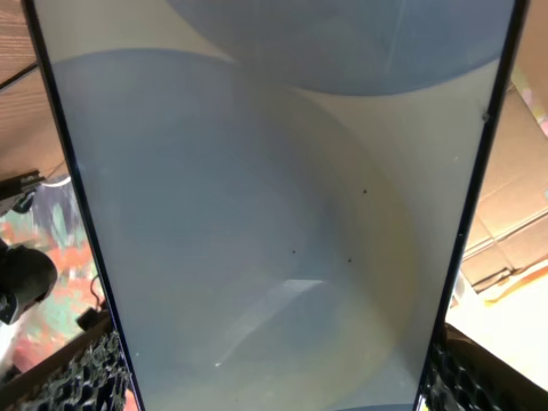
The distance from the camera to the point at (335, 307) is 7.7 centimeters.
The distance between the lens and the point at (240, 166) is 6.5 centimeters.
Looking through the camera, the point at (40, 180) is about 62.0 centimeters away.
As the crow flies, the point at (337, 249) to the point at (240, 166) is 2.4 centimeters.
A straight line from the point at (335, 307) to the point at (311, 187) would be 2.8 centimeters long.
